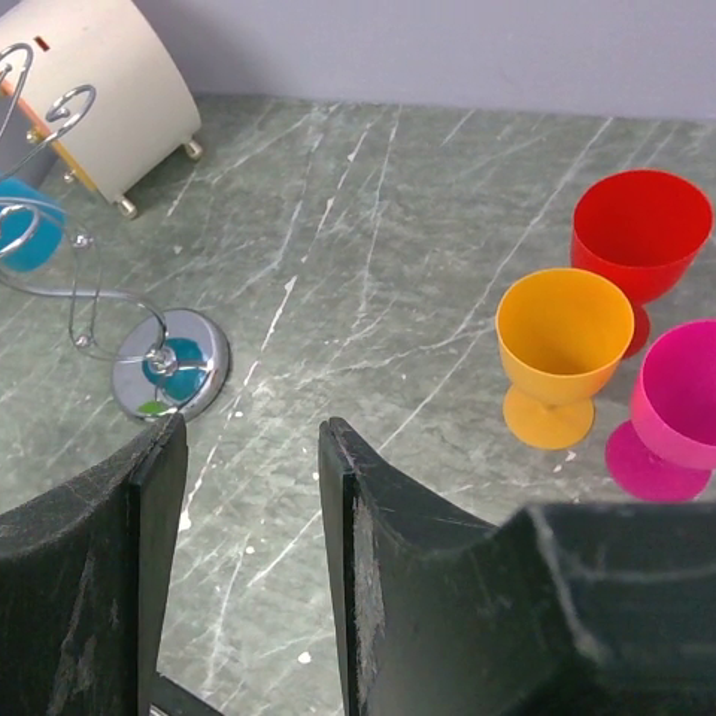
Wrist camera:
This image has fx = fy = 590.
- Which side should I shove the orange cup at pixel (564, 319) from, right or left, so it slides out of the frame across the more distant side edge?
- right
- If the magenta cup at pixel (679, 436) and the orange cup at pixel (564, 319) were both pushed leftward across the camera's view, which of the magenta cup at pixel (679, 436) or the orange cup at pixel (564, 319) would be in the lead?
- the orange cup
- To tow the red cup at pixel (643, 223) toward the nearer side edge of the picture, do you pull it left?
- no
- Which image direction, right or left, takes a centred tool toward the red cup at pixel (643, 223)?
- right
